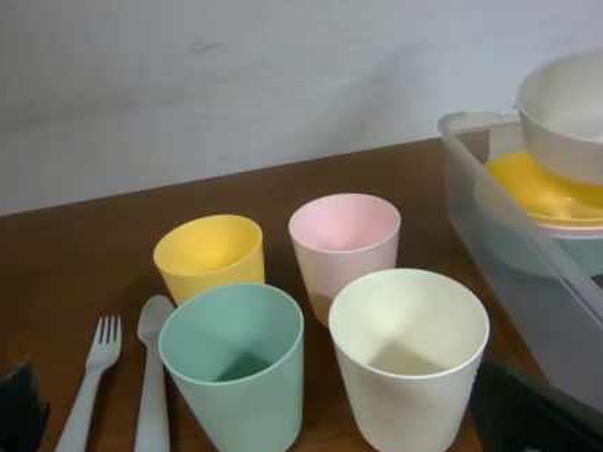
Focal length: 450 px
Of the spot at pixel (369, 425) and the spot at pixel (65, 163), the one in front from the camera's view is the spot at pixel (369, 425).
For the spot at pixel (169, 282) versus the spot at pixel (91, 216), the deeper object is the spot at pixel (91, 216).
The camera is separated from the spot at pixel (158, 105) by 22 in.
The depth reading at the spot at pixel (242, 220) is 13 in.
